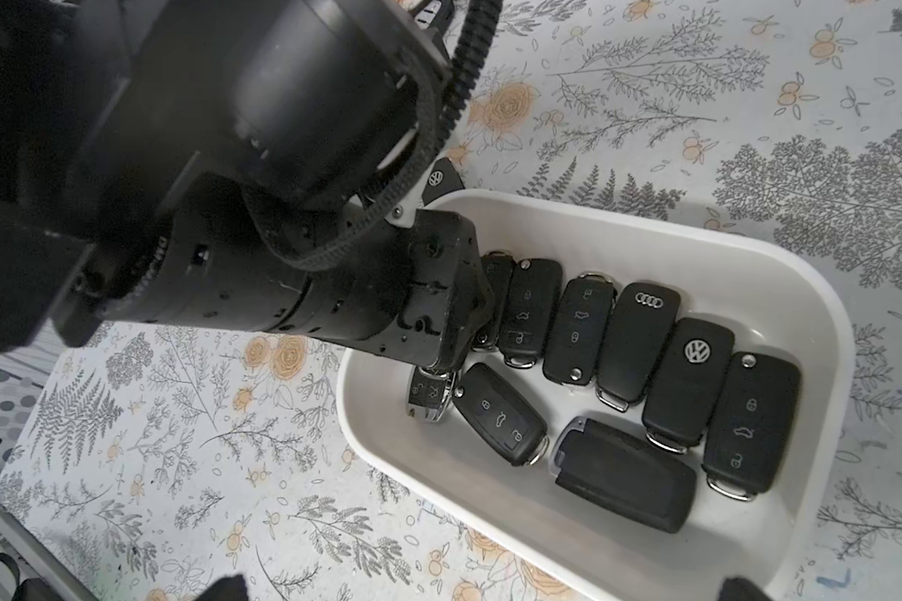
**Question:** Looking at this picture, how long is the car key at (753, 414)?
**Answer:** 2.7 inches.

